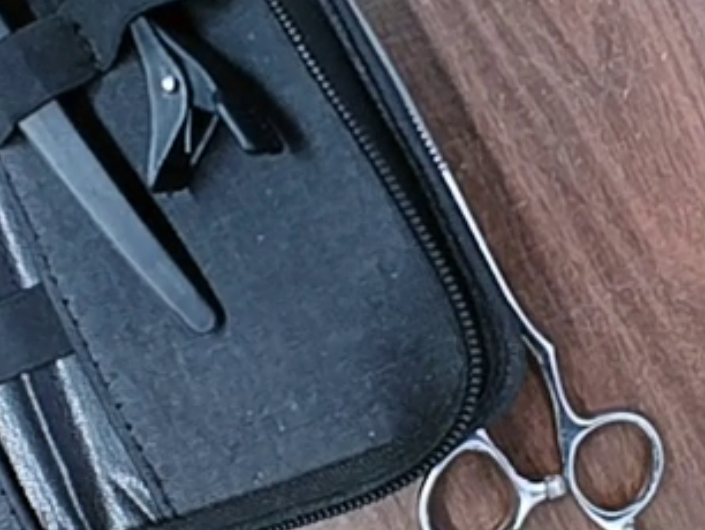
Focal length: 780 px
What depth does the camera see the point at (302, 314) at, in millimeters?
153
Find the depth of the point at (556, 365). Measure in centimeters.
16.8
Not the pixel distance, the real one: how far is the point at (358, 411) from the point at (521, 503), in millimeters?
47
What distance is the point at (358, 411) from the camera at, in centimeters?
15.3
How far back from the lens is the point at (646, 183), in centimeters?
16.5
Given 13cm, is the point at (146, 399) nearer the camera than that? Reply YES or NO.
NO.
